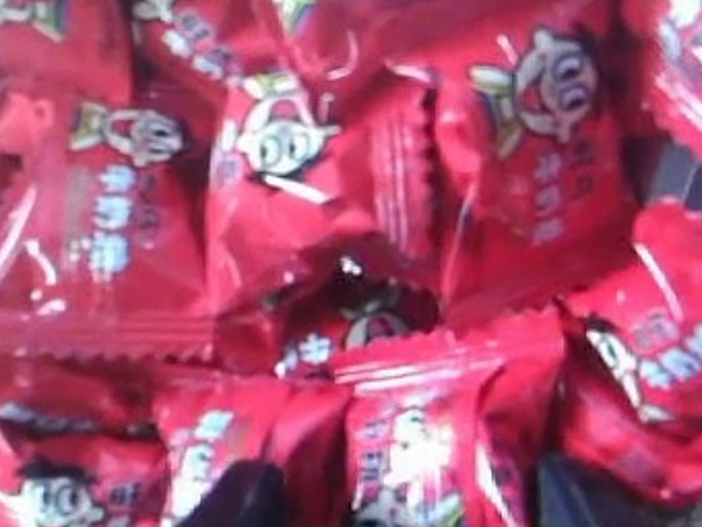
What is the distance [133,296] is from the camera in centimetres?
13.3

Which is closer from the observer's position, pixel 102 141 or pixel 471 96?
pixel 471 96

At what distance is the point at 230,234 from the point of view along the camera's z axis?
0.413ft

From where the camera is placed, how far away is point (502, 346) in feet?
0.409

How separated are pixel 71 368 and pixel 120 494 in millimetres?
19

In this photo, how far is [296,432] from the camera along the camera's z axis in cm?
13.0

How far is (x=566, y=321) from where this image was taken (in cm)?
12.5

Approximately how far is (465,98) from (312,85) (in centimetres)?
1.9

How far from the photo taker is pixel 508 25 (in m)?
0.108

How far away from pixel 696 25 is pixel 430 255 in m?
0.040

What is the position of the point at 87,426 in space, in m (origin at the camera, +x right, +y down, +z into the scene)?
(-0.036, 0.023, 0.144)

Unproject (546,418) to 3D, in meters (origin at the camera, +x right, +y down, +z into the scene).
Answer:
(0.023, 0.018, 0.120)

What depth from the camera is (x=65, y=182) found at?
0.438ft

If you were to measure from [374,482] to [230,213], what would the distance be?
3.7cm

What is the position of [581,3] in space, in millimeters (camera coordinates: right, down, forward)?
(25, -28, 109)

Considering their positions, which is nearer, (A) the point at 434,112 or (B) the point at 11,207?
(A) the point at 434,112

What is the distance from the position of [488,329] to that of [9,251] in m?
0.062

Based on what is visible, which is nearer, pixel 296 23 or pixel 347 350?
pixel 296 23

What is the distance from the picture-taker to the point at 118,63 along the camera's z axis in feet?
0.460

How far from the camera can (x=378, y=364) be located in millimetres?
132
